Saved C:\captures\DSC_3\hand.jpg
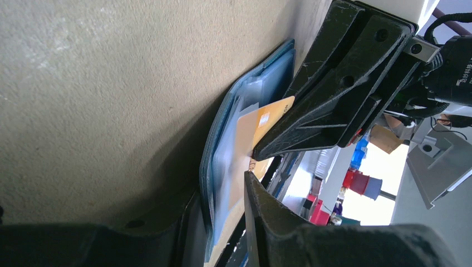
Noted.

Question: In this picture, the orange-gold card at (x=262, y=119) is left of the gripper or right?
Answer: right

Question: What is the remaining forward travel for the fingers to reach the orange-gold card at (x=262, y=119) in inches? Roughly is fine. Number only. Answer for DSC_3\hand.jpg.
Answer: 1

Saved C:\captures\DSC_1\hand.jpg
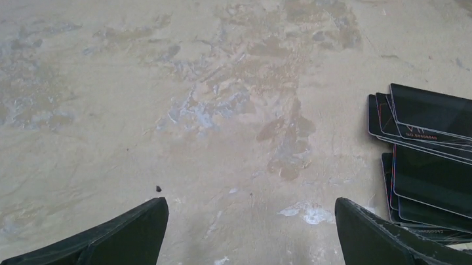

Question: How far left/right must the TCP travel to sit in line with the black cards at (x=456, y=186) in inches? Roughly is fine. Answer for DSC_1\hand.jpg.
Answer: right 6

